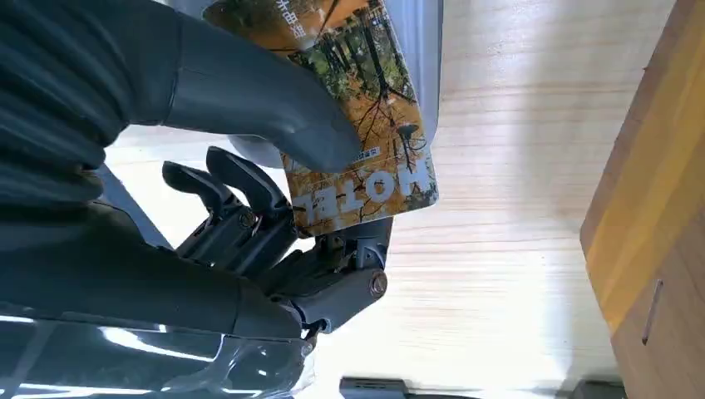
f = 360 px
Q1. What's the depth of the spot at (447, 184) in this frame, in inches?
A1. 7.5 in.

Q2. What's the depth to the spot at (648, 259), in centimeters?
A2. 13.0 cm.

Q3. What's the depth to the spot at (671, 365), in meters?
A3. 0.116 m.

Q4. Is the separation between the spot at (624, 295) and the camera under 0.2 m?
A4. Yep.

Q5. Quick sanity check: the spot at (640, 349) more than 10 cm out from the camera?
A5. Yep.

